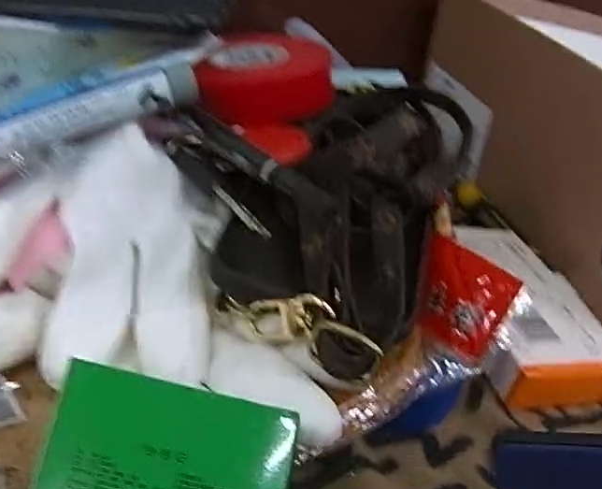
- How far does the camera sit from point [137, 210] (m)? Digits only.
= 0.240
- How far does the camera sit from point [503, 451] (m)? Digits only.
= 0.174
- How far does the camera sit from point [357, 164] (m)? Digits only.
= 0.247
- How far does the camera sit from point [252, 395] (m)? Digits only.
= 0.200
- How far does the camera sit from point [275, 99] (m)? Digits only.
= 0.277
